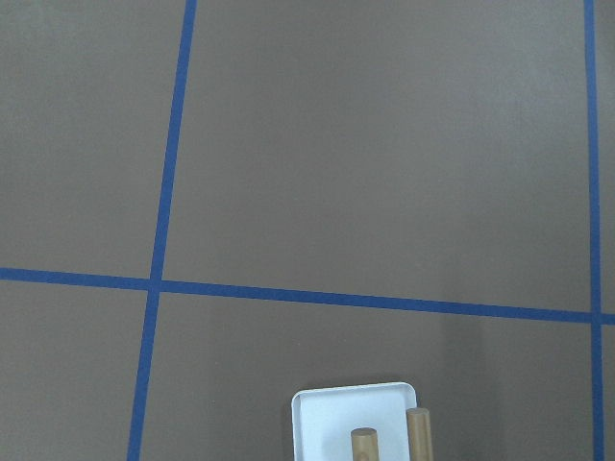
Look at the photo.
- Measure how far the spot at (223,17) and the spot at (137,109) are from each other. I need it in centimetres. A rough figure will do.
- Just about 12 cm.
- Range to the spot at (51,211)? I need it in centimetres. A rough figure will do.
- Maybe 39 cm.
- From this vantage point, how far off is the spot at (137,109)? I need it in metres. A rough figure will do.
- About 0.40 m from the camera.
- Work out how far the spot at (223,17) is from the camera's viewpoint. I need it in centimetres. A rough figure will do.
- Depth: 42 cm.
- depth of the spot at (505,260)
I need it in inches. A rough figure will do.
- That's 16 in.
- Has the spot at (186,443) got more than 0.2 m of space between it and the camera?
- yes
